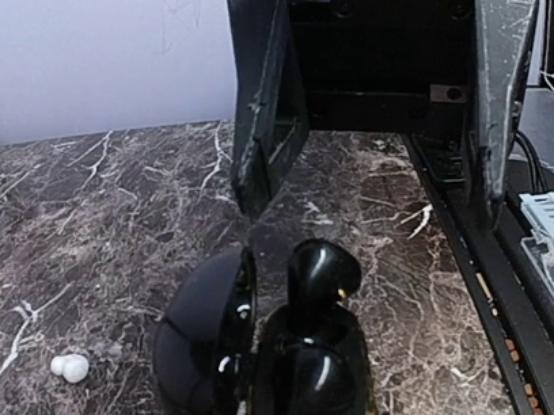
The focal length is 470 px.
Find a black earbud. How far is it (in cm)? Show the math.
Location: (325, 274)
Endpoints: (288, 286), (359, 286)
Apparent size = 359 - 288 = 71 px
Actual size ≈ 1.7 cm
Depth = focal length · actual size / apparent size = 470 · 1.7 / 71 = 11.3 cm
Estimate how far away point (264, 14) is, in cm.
14.4
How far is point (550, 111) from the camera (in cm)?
59.0
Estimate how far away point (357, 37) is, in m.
0.163
